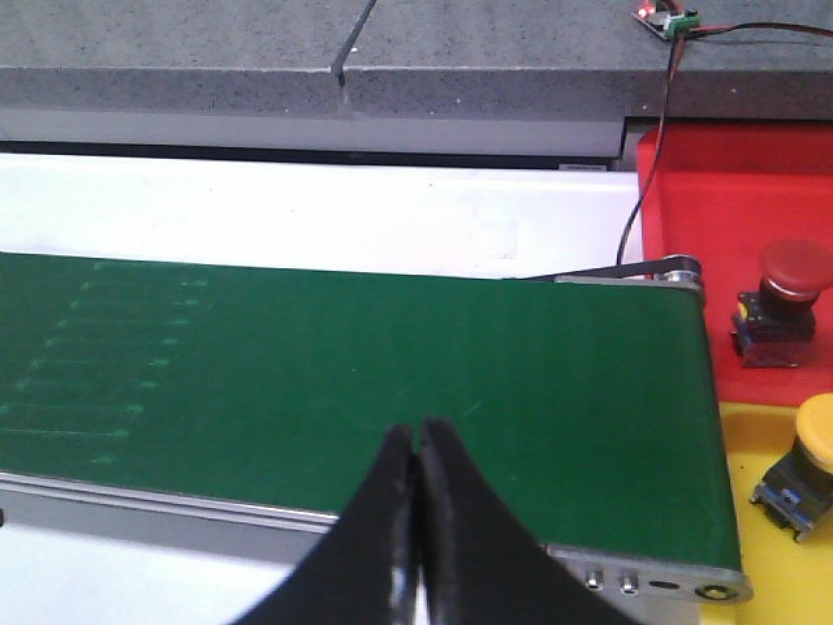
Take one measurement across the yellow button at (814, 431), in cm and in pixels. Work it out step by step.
True size ≈ 2.9 cm
Endpoints: (814, 396), (814, 461)
Apparent size = 461 − 396 = 65 px
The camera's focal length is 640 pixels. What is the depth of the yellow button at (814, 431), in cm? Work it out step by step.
Distance = focal length × true size / apparent size = 640 × 2.9 / 65 = 28.6 cm
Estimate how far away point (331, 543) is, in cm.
7.5
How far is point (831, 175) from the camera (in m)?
0.489
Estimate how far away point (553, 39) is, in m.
0.493
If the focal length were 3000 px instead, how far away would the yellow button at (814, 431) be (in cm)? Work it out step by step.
Distance = focal length × true size / apparent size = 3000 × 2.9 / 65 = 133.8 cm
